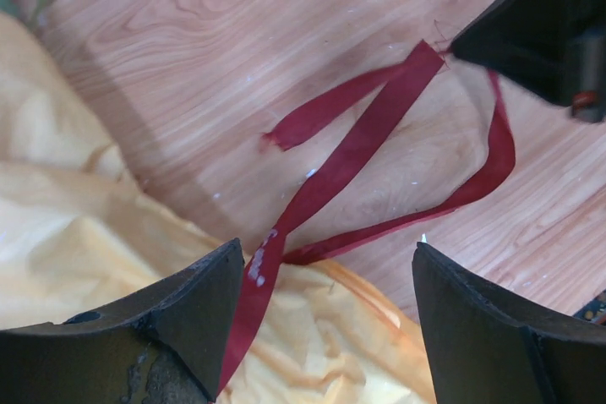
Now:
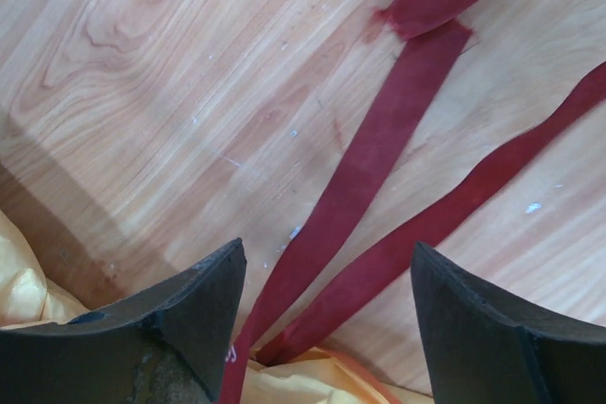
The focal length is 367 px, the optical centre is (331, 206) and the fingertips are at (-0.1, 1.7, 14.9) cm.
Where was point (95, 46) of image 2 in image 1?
[179, 10]
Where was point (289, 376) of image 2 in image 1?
[303, 269]
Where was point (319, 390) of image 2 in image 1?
[324, 281]
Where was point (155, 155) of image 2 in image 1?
[210, 98]
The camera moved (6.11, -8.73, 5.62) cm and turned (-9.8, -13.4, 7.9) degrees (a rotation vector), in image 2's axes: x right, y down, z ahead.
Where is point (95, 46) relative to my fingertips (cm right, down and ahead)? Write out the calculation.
In image 1: (179, 10)
Lens distortion: small
With the camera's turn undone = (179, 10) rotated by (9.8, 13.4, -7.9) degrees = (232, -41)
Disparity in x = 232 − 95 = 137 px
Pixels from centre = 232 − 331 = -99 px
Depth = (focal length × move right − pixels from centre × move ahead) / disparity = (367 × 6.11 − (-99) × 5.62) / 137 = (2242.37 − (-556.38)) / 137 = 2798.75 / 137 = 20.4 cm
Right of the camera ≈ -13.3 cm
Down from the camera ≈ -9.0 cm
Offset = (right, down, depth) − fingertips = (-13.3, -9.0, 20.4) − (-0.1, 1.7, 14.9) = (-13.2, -10.7, 5.5) cm
Between the fingers? no
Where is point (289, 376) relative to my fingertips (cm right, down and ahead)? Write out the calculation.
In image 1: (303, 269)
Lens distortion: small
With the camera's turn undone = (303, 269) rotated by (9.8, 13.4, -7.9) degrees = (394, 203)
Disparity in y = 203 − 376 = -173 px
Pixels from centre = 203 − 206 = -3 px
Depth = (focal length × move down − pixels from centre × move ahead) / disparity = (367 × (-8.73) − (-3) × 5.62) / (-173) = (-3203.91 − (-16.86)) / (-173) = -3187.05 / (-173) = 18.4 cm
Right of the camera = (x − centre x) × depth / focal length = (289 − 331) × 18.4 / 367 = -2.1 cm
Down from the camera = (y − centre y) × depth / focal length = (376 − 206) × 18.4 / 367 = 8.5 cm
Offset = (right, down, depth) − fingertips = (-2.1, 8.5, 18.4) − (-0.1, 1.7, 14.9) = (-2.0, 6.8, 3.5) cm
Between the fingers? no
